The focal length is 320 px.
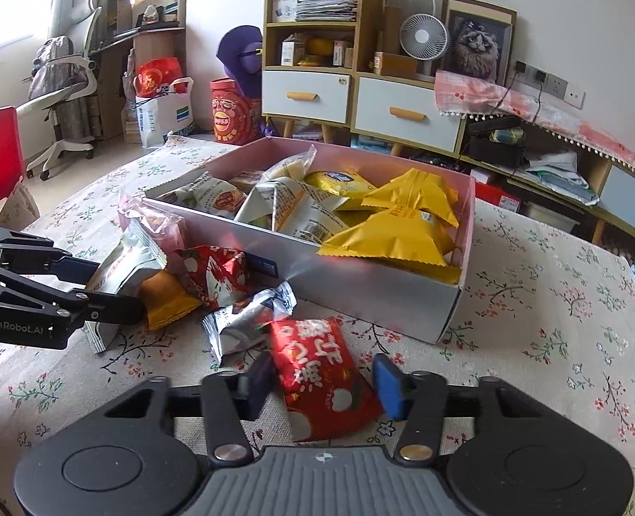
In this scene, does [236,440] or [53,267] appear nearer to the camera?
[236,440]

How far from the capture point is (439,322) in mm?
170

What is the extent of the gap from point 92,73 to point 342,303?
217.8 centimetres

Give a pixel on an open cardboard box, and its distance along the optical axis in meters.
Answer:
[367, 290], 0.180 meters

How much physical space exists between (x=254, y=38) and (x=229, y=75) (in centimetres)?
20.8

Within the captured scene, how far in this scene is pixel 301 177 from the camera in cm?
32.0

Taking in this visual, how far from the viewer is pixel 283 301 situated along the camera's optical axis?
178 millimetres

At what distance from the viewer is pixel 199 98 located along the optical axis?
5.253 feet

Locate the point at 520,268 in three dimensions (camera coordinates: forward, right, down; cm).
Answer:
(25.8, 19.3, 0.6)

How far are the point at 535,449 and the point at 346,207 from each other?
0.774 feet

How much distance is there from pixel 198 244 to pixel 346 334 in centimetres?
12.5

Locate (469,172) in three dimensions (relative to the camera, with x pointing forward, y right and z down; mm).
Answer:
(1010, 535, -314)

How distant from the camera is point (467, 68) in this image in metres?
0.977

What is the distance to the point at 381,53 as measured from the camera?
2.938 feet

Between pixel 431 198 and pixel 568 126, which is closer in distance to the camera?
pixel 431 198

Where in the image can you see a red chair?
(0, 153)

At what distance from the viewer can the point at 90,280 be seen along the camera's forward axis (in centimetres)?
19.6

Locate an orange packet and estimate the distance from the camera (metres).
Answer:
(166, 302), 0.193 metres

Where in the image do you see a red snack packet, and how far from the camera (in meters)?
(324,375), 0.135 meters

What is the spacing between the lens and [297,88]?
1085 millimetres

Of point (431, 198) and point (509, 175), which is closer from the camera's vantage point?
point (431, 198)
